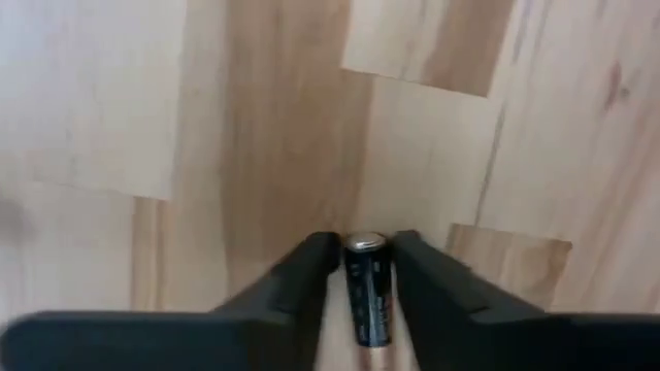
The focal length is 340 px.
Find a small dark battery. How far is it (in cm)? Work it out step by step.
Position in the image: (367, 251)
Edges: (348, 290), (391, 290)
Apparent size = 391 - 348 = 43 px
True size: about 1.3 cm
Distance from the camera = focal length * true size / apparent size = 340 * 1.3 / 43 = 10.3 cm
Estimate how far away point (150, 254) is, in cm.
9.8
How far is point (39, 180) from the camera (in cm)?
9.0
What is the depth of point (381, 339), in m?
0.101
